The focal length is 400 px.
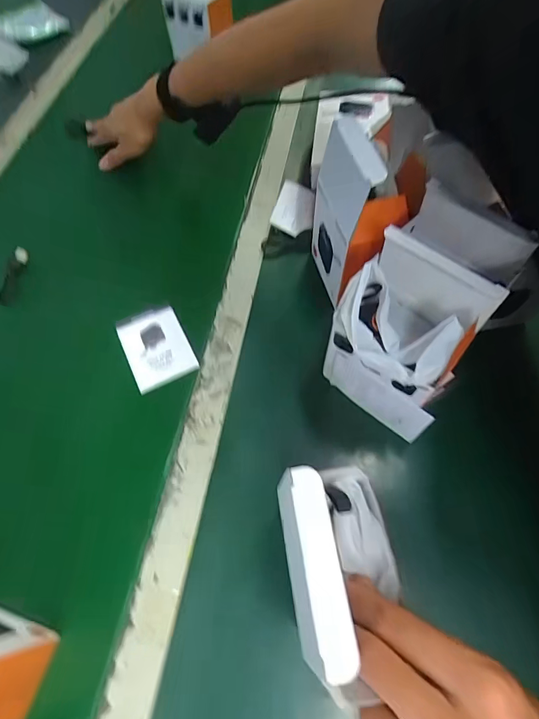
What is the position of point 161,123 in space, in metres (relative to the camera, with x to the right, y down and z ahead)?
(-0.140, -0.308, 0.517)

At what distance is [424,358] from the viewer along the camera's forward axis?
29.9 cm

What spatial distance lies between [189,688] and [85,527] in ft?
0.958

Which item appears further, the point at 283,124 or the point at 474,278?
the point at 283,124

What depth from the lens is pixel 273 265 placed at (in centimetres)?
51.5

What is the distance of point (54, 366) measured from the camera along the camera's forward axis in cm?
50.5

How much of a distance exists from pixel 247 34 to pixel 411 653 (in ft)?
1.860

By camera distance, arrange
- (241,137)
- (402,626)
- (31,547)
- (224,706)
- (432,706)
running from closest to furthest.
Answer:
(432,706) < (402,626) < (224,706) < (31,547) < (241,137)

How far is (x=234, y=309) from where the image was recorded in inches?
19.05

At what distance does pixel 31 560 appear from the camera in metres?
0.511

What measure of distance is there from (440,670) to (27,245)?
950mm

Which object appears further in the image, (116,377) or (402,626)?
(116,377)

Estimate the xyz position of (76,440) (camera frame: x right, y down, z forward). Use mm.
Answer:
(-263, 110, 539)

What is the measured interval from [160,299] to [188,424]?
60.0 centimetres

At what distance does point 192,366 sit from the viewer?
1.490 ft

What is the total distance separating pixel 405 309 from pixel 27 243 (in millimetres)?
804

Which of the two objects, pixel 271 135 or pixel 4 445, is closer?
pixel 4 445

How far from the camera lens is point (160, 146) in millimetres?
554

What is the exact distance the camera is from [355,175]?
1.440 ft

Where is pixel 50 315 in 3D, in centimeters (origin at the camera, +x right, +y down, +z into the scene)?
(-26.2, -5.3, 47.3)

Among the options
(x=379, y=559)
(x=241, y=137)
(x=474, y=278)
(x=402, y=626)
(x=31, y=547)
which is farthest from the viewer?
(x=241, y=137)

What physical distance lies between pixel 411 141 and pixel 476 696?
0.445 metres

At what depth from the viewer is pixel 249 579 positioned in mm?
359
